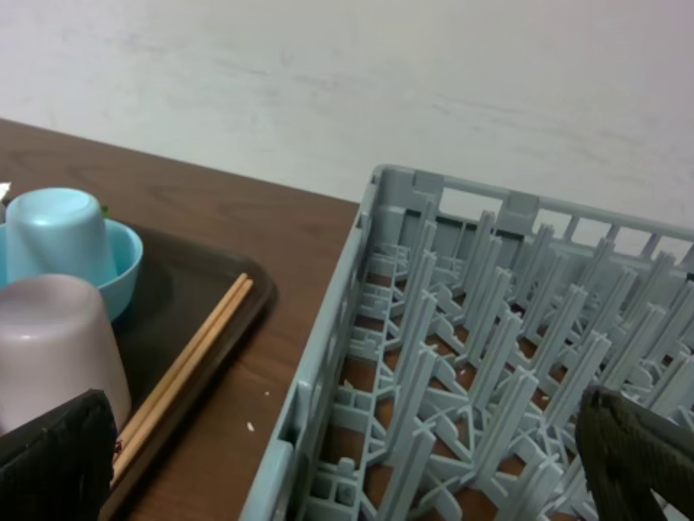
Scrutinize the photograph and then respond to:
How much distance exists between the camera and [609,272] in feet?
1.446

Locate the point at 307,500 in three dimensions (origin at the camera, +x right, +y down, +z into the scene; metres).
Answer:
(-0.021, 0.122, 0.239)

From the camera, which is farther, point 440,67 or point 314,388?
point 440,67

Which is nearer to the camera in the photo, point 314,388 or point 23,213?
point 314,388

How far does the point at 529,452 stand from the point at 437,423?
0.189 ft

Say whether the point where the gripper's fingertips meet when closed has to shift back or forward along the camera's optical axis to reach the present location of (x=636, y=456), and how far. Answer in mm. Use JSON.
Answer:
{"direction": "back", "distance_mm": 22}

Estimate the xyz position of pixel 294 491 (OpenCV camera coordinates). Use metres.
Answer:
(-0.023, 0.102, 0.207)

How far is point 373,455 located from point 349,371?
7.5 cm

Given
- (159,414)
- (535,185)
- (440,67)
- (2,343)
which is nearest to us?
(2,343)

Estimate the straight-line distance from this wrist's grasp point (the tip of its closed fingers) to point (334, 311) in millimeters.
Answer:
152

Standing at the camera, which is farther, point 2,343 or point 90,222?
point 90,222

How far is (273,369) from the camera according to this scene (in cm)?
33.4

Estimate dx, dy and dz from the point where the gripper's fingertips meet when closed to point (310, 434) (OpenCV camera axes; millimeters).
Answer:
(-15, 47, 124)

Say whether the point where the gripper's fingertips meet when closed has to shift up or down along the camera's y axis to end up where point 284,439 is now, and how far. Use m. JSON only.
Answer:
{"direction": "down", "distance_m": 0.035}

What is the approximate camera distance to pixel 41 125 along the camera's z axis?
2.174 feet

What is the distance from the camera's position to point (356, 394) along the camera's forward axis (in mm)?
312

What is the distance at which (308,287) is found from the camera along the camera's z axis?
43.1cm

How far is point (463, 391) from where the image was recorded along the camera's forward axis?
1.102ft

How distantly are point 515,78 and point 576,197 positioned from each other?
0.524ft

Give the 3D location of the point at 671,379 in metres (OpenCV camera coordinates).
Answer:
(0.226, 0.083, 0.330)

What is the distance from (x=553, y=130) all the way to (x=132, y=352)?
0.488m

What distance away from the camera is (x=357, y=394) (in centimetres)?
31.2

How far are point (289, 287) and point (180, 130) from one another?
1.078ft

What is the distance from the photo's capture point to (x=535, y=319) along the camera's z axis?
431mm

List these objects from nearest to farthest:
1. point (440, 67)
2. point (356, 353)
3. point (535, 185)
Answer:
point (356, 353)
point (440, 67)
point (535, 185)

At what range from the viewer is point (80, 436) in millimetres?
83

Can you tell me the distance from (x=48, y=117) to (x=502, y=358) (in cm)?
68.7
